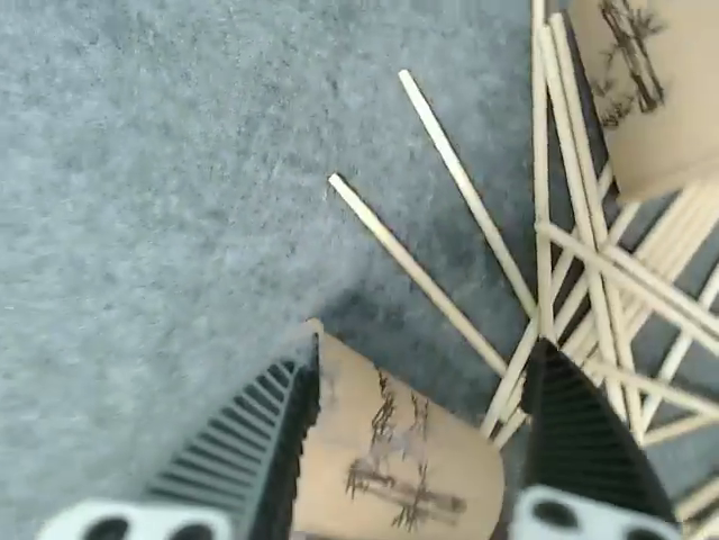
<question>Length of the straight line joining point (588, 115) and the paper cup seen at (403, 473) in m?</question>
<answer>0.173 metres</answer>
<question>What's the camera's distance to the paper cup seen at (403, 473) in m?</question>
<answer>0.161 metres</answer>
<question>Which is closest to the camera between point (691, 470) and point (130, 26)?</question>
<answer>Point (130, 26)</answer>
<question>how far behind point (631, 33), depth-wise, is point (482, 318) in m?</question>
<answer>0.044 metres</answer>
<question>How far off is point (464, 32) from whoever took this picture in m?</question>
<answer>0.220 metres</answer>
